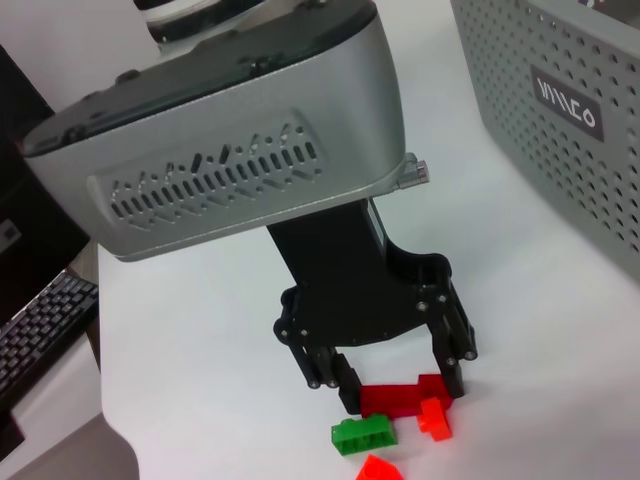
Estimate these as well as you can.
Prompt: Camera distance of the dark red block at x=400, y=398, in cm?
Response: 31.6 centimetres

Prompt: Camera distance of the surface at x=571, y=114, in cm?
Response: 28.7 centimetres

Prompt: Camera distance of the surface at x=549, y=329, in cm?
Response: 32.3 centimetres

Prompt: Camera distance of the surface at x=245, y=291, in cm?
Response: 43.1 centimetres

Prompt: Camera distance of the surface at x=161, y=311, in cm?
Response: 45.1 centimetres

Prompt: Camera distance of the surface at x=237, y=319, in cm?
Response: 41.5 centimetres

